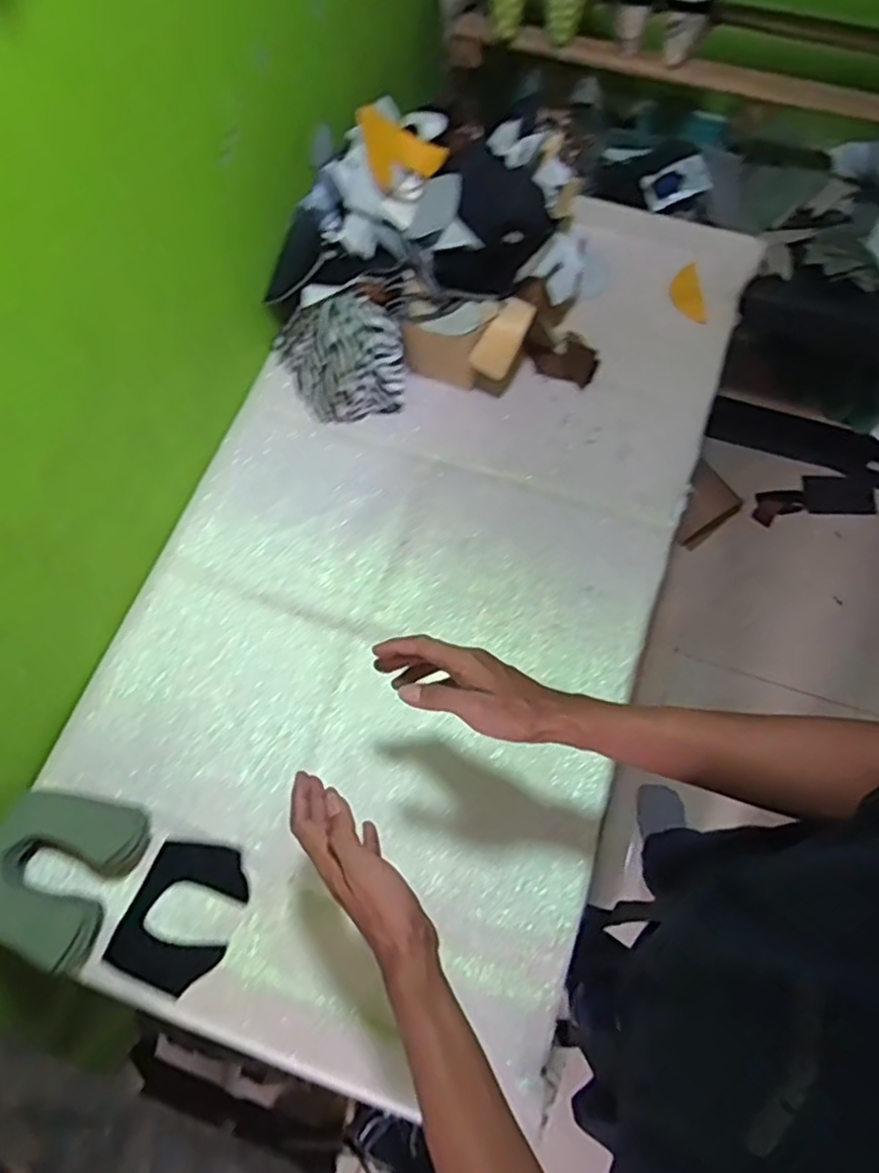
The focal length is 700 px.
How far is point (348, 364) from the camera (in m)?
0.878
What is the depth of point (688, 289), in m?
1.027
